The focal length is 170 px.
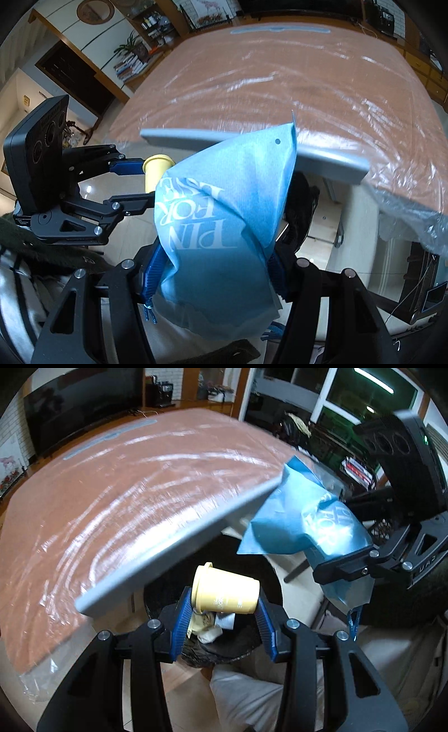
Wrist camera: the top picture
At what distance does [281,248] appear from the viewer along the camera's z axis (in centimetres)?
8.5

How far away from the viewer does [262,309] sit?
69 millimetres

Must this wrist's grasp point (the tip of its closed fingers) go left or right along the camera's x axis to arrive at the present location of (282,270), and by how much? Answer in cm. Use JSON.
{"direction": "right", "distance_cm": 3.0}

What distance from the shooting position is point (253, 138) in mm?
90

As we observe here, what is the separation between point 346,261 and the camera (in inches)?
25.40

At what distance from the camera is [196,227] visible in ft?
0.26

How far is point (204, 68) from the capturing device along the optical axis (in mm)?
297

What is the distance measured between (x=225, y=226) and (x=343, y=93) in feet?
0.78

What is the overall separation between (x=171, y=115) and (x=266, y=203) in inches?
10.01

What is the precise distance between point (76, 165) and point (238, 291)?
0.648ft

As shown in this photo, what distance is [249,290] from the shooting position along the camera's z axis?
7.1cm

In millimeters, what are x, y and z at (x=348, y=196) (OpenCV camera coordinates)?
(735, 37, 752)

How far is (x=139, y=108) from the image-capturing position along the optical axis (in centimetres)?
34.0

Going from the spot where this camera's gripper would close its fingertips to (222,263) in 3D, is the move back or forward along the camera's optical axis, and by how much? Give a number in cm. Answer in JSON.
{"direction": "back", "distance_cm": 5.6}

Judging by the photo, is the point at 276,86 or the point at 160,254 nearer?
the point at 160,254

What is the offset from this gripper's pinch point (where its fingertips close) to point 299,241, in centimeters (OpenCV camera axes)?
(12.9, 4.3, 10.8)

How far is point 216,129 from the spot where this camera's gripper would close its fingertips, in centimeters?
14.5

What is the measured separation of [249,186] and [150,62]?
81.37 inches

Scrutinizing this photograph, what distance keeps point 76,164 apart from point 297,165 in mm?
242

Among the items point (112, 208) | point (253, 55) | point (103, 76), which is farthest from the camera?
point (103, 76)

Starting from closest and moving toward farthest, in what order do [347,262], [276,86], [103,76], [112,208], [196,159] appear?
[196,159]
[112,208]
[276,86]
[347,262]
[103,76]

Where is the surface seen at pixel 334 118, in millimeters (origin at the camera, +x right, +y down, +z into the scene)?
(140, -84, 155)

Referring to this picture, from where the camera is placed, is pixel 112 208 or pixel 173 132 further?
pixel 173 132

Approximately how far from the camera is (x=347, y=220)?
715mm

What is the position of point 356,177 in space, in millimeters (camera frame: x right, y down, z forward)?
(139, -13, 128)

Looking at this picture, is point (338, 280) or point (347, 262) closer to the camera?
point (338, 280)

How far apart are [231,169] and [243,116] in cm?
15.2
